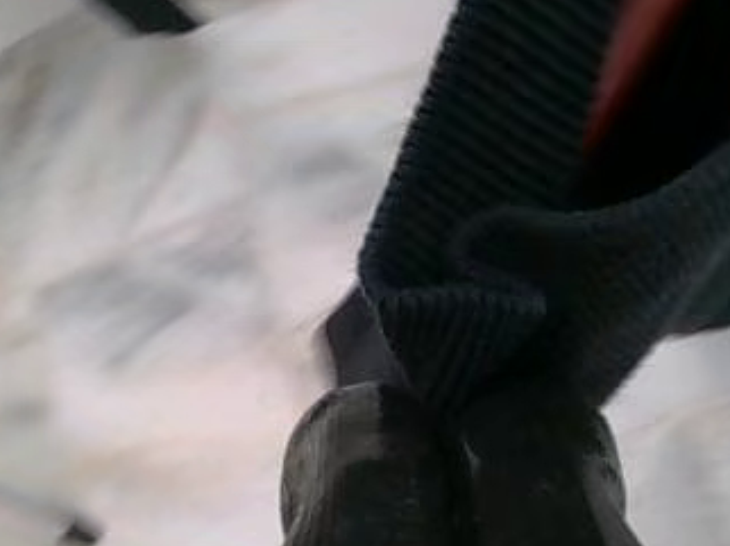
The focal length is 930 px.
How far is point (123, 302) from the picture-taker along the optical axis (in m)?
0.949

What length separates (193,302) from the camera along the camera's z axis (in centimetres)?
91.9

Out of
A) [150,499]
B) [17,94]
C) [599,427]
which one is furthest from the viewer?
[17,94]

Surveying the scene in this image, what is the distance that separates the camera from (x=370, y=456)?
73 millimetres

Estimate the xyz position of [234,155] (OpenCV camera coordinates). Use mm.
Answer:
(-132, -118, 943)

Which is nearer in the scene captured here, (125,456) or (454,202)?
(454,202)

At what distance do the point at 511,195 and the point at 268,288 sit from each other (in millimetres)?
818

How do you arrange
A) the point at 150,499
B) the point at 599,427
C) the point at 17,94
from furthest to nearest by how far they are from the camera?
the point at 17,94 → the point at 150,499 → the point at 599,427

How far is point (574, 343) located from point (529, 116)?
2.1 cm

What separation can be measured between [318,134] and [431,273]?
0.839 meters

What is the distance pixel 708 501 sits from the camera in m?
0.698

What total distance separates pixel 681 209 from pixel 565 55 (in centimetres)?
1.7

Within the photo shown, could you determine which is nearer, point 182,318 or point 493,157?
point 493,157

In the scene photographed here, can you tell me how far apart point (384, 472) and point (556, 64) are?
0.039 metres

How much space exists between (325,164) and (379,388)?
829 millimetres

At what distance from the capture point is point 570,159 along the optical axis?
0.084 metres

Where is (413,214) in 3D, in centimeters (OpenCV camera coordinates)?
(0.4, -0.5, 8.6)

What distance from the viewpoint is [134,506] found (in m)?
0.887

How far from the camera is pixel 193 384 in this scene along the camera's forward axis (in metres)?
0.897

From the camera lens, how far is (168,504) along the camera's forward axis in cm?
87.5

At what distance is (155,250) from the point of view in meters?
0.950

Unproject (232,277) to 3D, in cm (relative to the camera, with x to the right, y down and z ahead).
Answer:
(-13.1, 0.5, 91.0)
